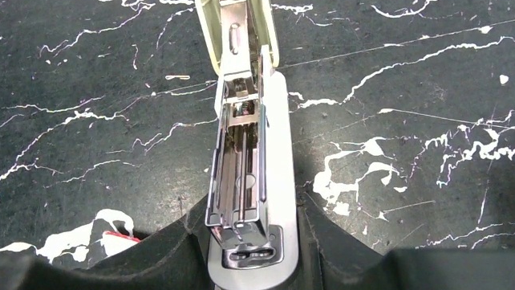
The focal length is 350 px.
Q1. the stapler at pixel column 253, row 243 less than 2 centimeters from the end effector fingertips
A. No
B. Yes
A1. A

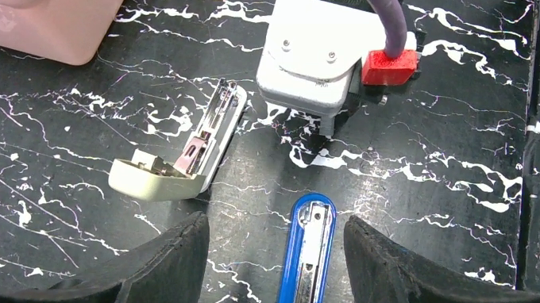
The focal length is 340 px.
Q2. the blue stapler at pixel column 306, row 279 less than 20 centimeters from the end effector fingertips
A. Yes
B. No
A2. A

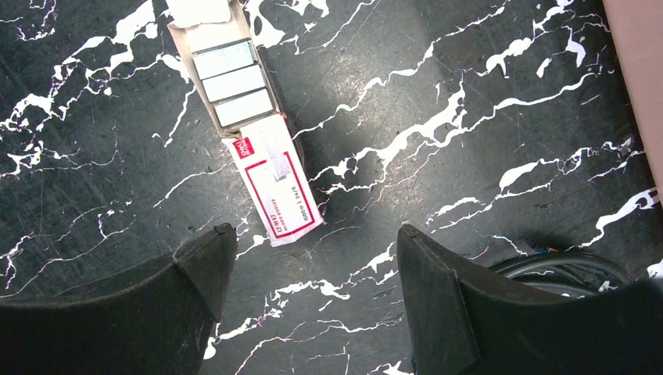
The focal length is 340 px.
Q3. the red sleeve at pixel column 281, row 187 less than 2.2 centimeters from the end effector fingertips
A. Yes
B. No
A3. B

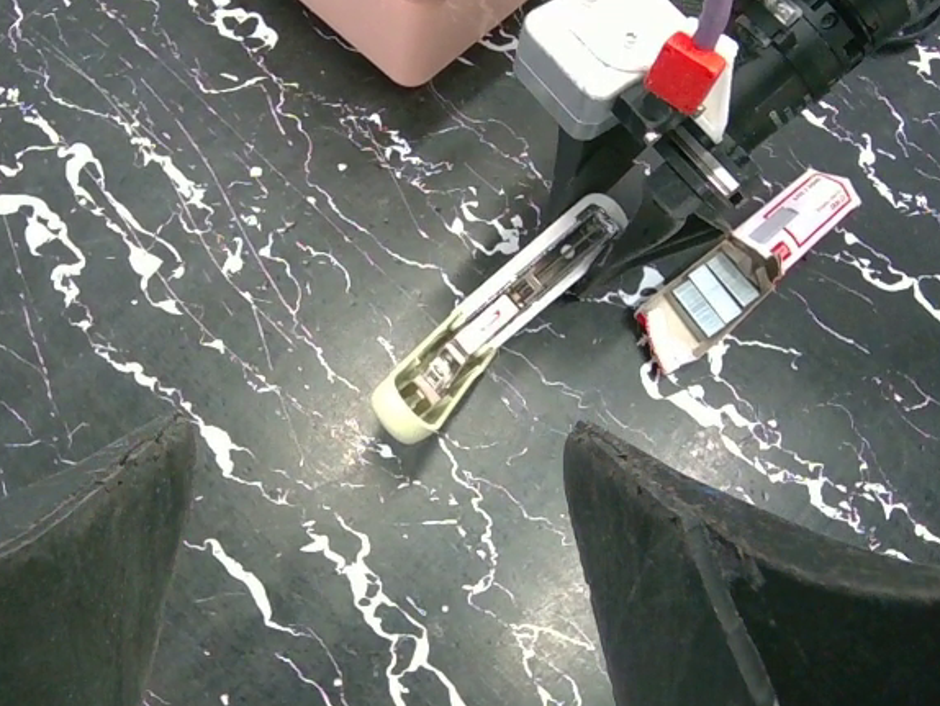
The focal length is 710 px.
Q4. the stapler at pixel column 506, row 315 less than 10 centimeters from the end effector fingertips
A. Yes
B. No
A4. B

